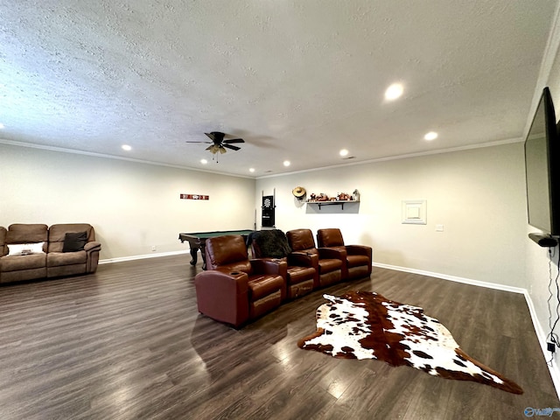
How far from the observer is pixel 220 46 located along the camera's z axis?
192 cm

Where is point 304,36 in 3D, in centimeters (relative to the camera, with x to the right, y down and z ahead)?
(20, -142, 179)

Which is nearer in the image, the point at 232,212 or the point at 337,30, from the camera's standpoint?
the point at 337,30

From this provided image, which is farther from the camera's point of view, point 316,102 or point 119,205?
point 119,205

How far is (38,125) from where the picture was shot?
384cm

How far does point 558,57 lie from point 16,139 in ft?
27.4

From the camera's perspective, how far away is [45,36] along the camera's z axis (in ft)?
6.05

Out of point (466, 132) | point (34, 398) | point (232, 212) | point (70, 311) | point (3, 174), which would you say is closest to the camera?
point (34, 398)

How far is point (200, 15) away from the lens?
160 cm

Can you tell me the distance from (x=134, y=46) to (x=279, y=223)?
6.69 metres

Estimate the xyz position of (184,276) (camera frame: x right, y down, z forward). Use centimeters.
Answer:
(-208, 143, 473)

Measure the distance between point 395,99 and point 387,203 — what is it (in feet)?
11.0

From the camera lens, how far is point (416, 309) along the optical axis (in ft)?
10.3

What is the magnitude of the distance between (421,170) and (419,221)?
121cm

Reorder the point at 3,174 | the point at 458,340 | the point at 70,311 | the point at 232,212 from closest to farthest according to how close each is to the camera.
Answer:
1. the point at 458,340
2. the point at 70,311
3. the point at 3,174
4. the point at 232,212

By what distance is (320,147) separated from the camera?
193 inches

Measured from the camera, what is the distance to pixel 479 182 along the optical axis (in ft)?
14.3

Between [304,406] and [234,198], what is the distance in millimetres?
7554

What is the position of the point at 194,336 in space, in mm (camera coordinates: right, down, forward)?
(-958, 1420, 2451)

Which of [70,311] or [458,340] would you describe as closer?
[458,340]

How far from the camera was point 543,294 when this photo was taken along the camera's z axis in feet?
7.93

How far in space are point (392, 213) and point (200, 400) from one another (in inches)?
212

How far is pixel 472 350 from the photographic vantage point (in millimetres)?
2211
